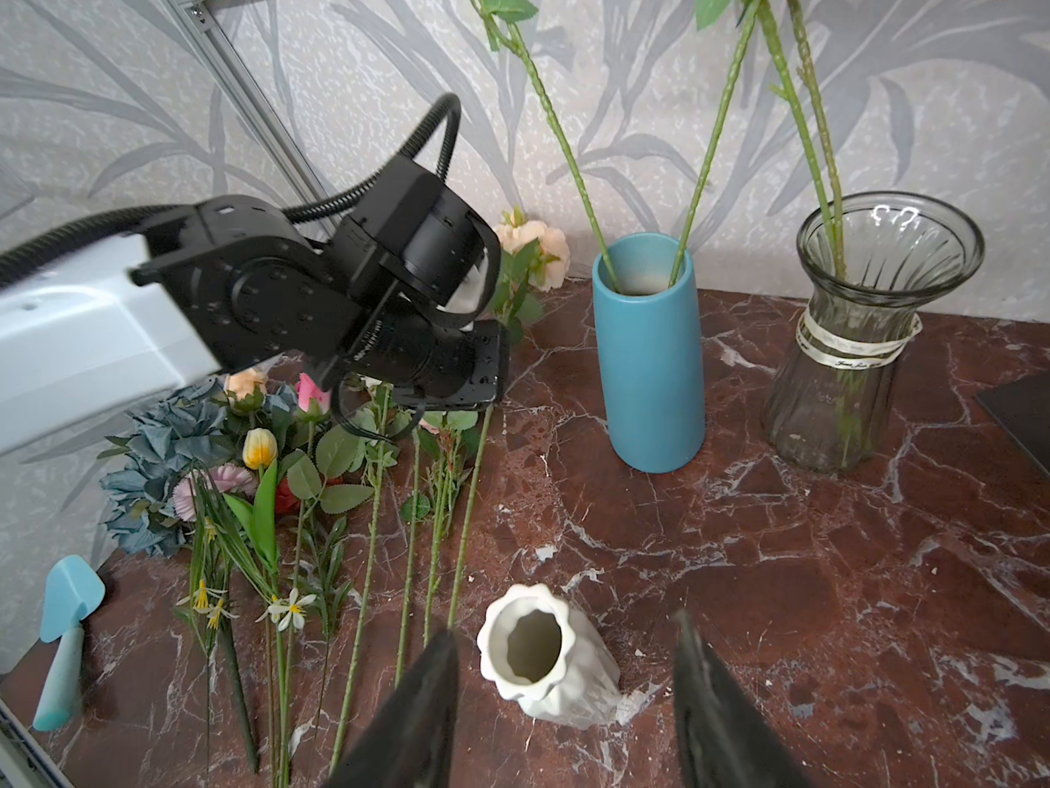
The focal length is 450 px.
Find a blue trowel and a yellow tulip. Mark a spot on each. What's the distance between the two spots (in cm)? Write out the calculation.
Blue trowel: pixel (72, 585), depth ≈ 53.2 cm
Yellow tulip: pixel (262, 445), depth ≈ 50.8 cm
Gap in the image plane ≈ 29.1 cm
Depth gap = 53.2 − 50.8 = 2.4 cm
Total distance = √(gap in the image plane² + depth gap²) = √(29.1² + 2.4²) = 29.2 cm
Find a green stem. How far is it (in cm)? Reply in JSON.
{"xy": [746, 32], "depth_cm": 24.7}
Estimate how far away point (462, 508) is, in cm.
49.2
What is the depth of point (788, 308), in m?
0.545
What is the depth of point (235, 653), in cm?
44.0
